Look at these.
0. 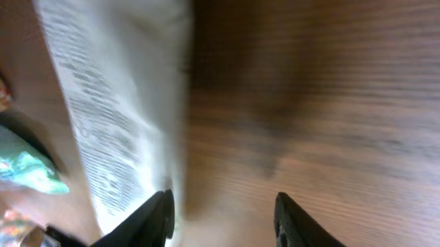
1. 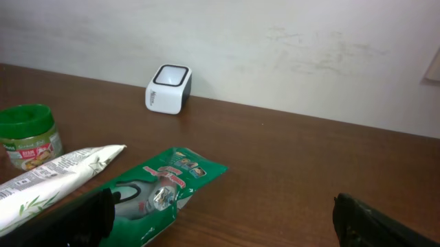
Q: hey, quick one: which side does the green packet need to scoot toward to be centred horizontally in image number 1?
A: right
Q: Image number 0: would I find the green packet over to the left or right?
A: left
